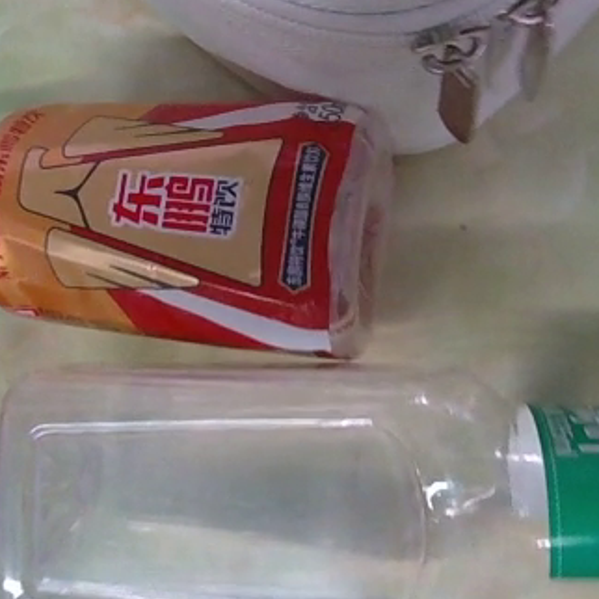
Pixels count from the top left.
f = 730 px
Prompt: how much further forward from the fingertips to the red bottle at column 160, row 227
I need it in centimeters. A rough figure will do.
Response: 7cm.

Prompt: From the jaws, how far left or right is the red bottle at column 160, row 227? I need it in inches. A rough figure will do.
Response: Left: 1in.

